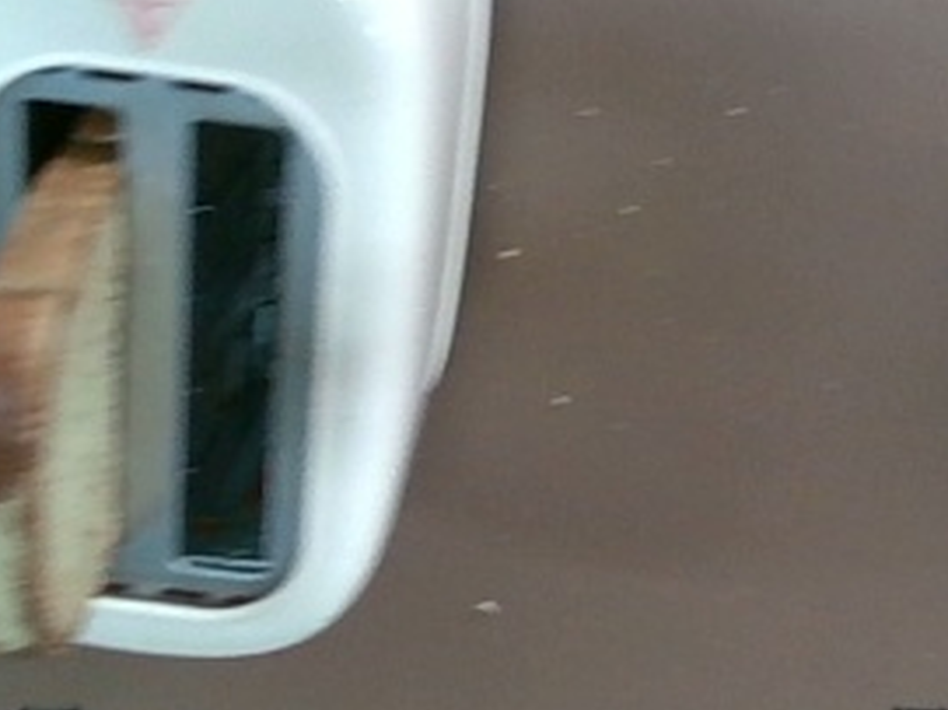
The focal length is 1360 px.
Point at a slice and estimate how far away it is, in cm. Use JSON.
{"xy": [43, 368], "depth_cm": 28.3}
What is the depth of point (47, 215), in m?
0.314
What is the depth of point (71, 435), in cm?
30.8
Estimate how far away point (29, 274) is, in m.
0.296
